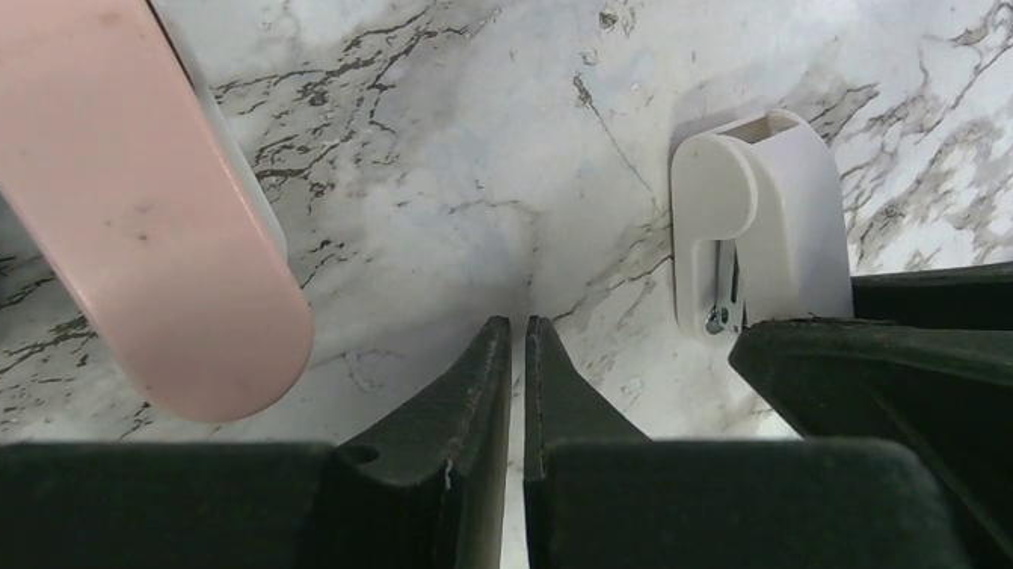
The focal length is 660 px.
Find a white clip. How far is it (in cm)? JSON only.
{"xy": [755, 187], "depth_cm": 14.4}
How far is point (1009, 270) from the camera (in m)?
0.137
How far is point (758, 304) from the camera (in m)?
0.155
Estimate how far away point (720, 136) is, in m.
0.148
